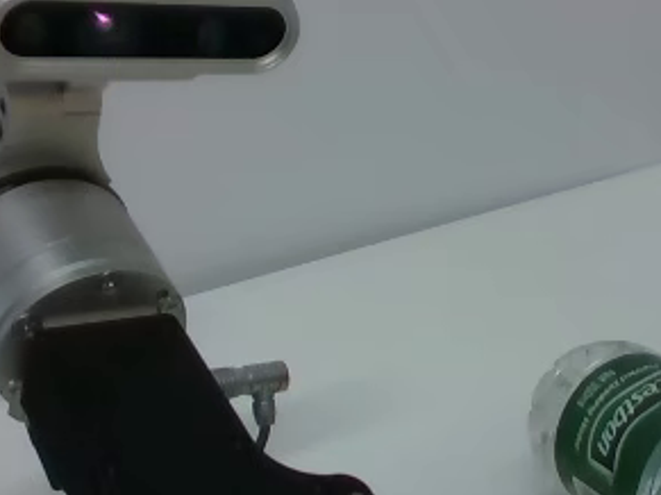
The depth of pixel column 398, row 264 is 81.0 centimeters.
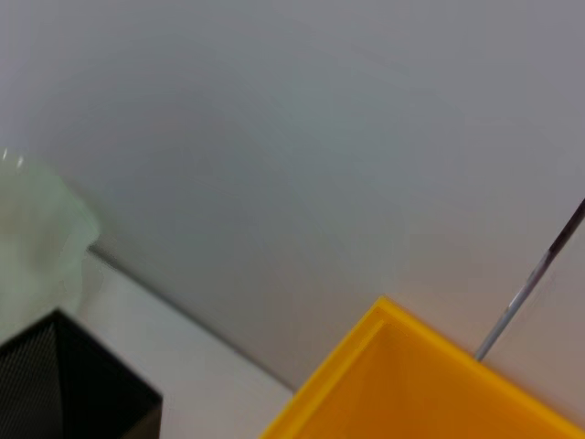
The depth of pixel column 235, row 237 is 35.0 centimeters.
